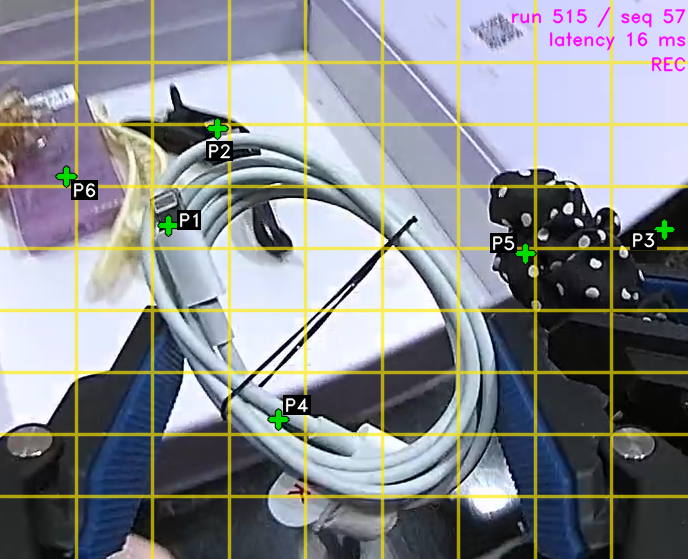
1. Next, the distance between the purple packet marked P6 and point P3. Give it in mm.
305 mm
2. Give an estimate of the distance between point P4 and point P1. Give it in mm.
40 mm
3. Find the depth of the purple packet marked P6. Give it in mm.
255 mm
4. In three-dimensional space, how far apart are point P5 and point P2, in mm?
178 mm
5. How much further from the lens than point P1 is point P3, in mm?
198 mm
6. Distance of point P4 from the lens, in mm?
106 mm
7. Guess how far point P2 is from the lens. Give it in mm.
278 mm
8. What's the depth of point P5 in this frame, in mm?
150 mm
